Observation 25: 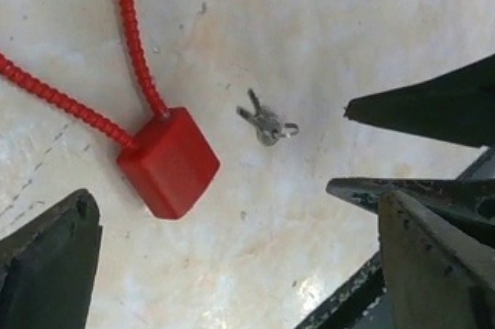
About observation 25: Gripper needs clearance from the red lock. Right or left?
right
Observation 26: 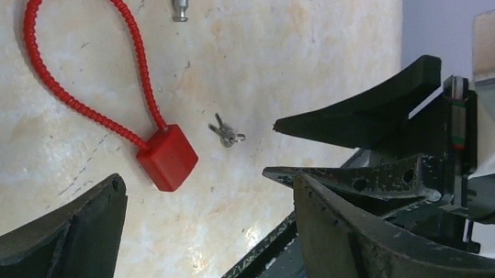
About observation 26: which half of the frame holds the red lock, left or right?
left
